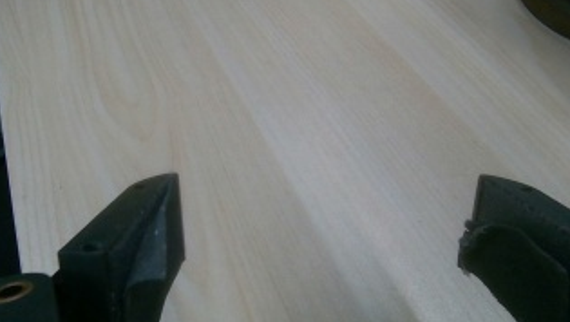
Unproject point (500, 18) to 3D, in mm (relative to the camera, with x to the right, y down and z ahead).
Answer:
(113, -74, 205)

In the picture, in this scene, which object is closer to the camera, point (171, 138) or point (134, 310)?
point (134, 310)

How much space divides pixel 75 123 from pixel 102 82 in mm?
27

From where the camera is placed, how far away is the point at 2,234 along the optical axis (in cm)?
27.2

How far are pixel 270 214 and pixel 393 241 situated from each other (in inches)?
1.90

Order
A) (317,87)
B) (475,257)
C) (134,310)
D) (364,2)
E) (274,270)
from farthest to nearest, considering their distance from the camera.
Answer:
(364,2)
(317,87)
(274,270)
(475,257)
(134,310)

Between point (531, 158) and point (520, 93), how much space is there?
0.035 meters

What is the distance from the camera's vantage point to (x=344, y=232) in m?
0.150

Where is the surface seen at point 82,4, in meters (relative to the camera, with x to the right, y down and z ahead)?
(-0.122, -0.094, 0.238)

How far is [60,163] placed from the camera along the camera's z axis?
7.00 inches

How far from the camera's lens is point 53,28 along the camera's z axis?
22.9 cm

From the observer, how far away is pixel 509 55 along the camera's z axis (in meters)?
0.191

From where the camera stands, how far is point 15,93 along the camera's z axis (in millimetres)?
204

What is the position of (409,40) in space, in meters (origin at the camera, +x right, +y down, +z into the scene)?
(0.064, -0.061, 0.201)

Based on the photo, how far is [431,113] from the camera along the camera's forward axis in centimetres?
17.6

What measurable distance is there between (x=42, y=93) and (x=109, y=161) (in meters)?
0.063

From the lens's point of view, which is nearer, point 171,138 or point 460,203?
point 460,203

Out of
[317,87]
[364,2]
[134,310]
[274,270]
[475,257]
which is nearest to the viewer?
[134,310]

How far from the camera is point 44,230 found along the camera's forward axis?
6.32 inches

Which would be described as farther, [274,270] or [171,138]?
[171,138]

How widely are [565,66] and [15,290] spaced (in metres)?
0.224

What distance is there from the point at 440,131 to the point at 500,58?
0.056 metres

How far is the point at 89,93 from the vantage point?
7.84 inches
